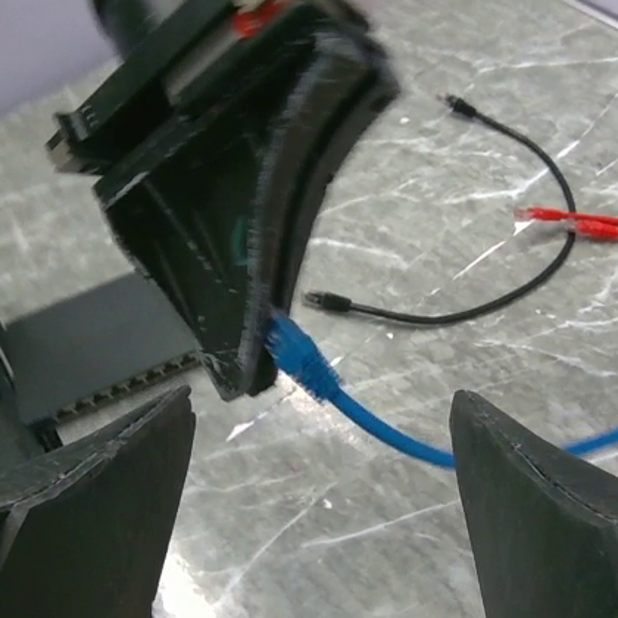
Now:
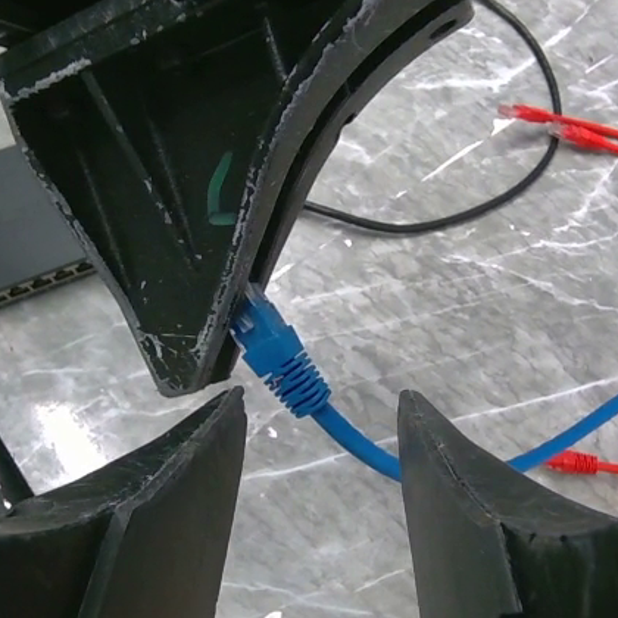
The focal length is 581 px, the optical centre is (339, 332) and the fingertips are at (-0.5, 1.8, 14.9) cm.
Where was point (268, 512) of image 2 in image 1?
[325, 577]
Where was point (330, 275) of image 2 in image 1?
[375, 364]
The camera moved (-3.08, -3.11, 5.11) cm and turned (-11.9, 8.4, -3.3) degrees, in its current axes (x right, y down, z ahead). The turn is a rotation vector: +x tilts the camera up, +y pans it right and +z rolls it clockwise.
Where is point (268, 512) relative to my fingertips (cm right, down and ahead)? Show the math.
Same point in image 1: (325, 577)
Lens distortion: small
Corrected for the turn = (325, 577) rotated by (11.9, -8.4, 3.3) degrees = (232, 444)
Parallax in y = 444 - 512 = -68 px
Pixels from centre = 444 - 332 = 112 px
Depth = (focal length * move down - pixels from centre * move ahead) / parallax = (581 * (-3.11) - 112 * 5.11) / (-68) = (-1806.91 - 572.32) / (-68) = -2379.23 / (-68) = 35.0 cm
Right of the camera = (x - centre x) * depth / focal length = (268 - 339) * 35.0 / 581 = -4.3 cm
Down from the camera = (y - centre y) * depth / focal length = (512 - 332) * 35.0 / 581 = 10.8 cm
From the fingertips = (right, down, depth) - fingertips = (-4.3, 10.8, 35.0) - (-0.5, 1.8, 14.9) = (-3.8, 9.0, 20.1) cm
Between the fingers? no
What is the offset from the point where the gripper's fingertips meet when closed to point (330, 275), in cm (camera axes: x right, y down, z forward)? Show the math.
Same point in image 1: (375, 364)
Lens distortion: small
Corrected for the turn = (375, 364) rotated by (11.9, -8.4, 3.3) degrees = (291, 242)
Parallax in x = 291 - 330 = -39 px
Pixels from centre = 291 - 339 = -48 px
Depth = (focal length * move right - pixels from centre * move ahead) / parallax = (581 * (-3.08) - (-48) * 5.11) / (-39) = (-1789.48 - (-245.28)) / (-39) = -1544.2 / (-39) = 39.6 cm
Right of the camera = (x - centre x) * depth / focal length = (330 - 339) * 39.6 / 581 = -0.6 cm
Down from the camera = (y - centre y) * depth / focal length = (275 - 332) * 39.6 / 581 = -3.9 cm
From the fingertips = (right, down, depth) - fingertips = (-0.6, -3.9, 39.6) - (-0.5, 1.8, 14.9) = (-0.1, -5.7, 24.7) cm
Between the fingers? no
